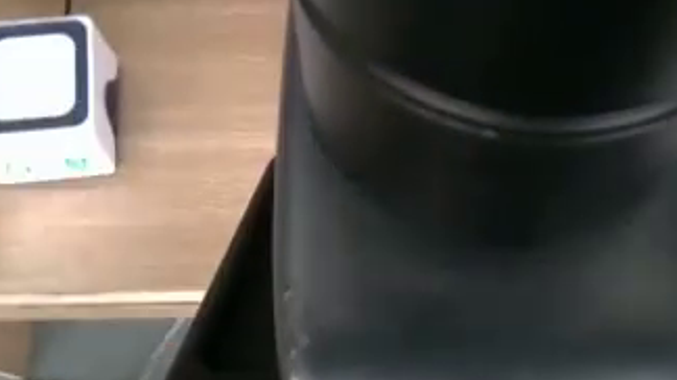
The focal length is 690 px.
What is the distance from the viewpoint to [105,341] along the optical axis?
46.40 inches

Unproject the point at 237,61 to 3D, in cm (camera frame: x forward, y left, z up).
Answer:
(61.2, 8.9, 11.5)

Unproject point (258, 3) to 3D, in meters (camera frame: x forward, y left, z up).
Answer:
(0.633, 0.072, 0.173)

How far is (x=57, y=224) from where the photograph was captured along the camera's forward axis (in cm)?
54.9

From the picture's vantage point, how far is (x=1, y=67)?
0.528 m

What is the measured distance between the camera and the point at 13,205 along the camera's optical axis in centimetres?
55.1

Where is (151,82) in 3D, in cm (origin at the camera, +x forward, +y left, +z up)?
(60.1, 16.1, 9.4)

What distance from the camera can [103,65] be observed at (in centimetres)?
56.1

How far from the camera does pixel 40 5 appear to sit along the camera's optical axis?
2.054ft

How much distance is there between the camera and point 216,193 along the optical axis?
566 millimetres

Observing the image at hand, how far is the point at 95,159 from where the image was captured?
0.542 meters

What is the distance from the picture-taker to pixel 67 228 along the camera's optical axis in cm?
54.8
